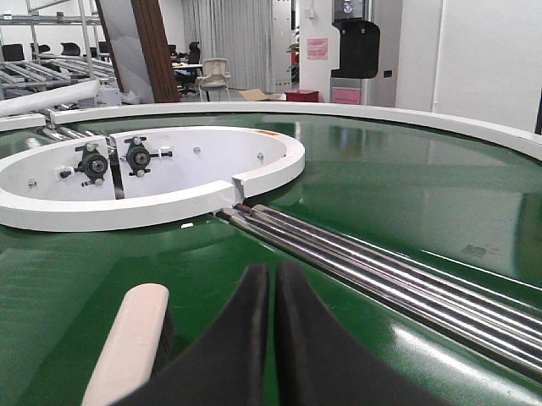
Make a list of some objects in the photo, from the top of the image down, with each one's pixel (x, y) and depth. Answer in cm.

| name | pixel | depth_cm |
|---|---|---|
| black metal valve | [137, 156] | 108.9 |
| black metal valve | [93, 164] | 101.1 |
| metal rod | [490, 337] | 37.5 |

